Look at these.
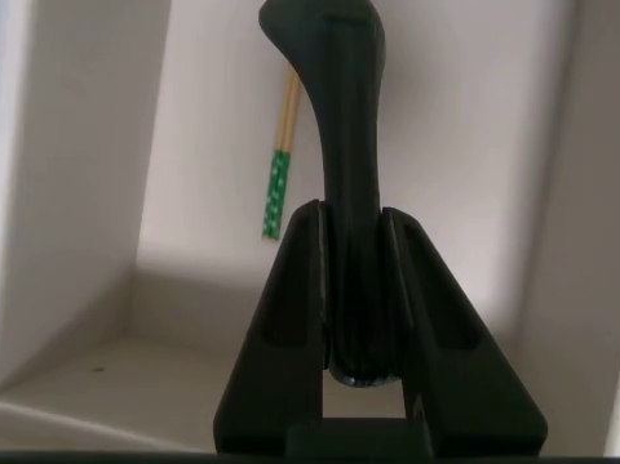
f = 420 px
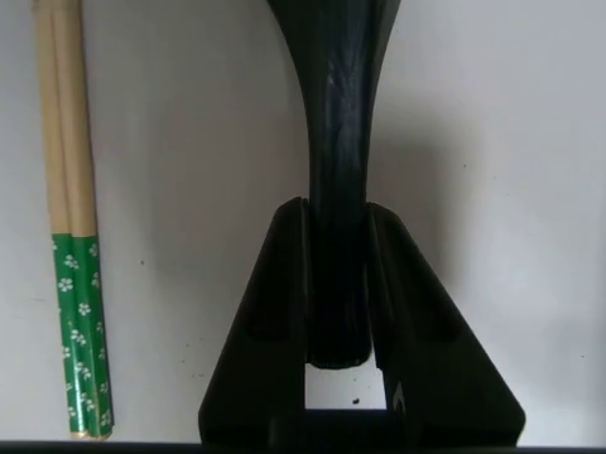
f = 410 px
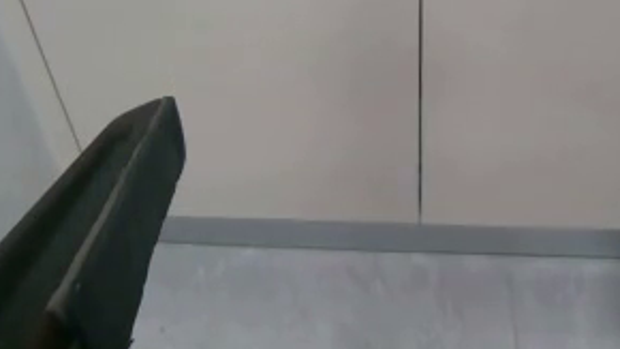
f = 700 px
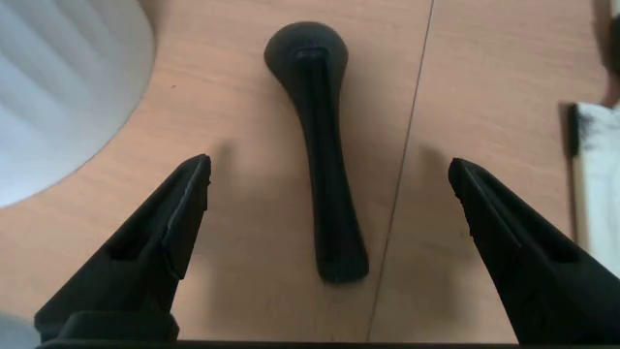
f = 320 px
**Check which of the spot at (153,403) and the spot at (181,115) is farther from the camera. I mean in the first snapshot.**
the spot at (181,115)

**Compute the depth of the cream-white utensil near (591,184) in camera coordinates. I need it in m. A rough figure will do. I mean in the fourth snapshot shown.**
around 0.16 m

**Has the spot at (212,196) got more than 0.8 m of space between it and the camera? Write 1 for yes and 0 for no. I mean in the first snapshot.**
0

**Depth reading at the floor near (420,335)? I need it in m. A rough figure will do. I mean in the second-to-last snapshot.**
around 0.93 m

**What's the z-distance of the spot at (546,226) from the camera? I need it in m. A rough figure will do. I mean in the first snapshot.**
around 0.30 m

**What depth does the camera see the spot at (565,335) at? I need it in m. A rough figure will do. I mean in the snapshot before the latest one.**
around 0.90 m

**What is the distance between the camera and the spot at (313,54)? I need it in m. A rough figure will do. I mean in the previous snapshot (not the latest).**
around 0.75 m

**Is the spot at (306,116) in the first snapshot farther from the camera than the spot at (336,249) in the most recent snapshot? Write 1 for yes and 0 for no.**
1

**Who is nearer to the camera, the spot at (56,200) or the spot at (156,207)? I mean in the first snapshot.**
the spot at (56,200)

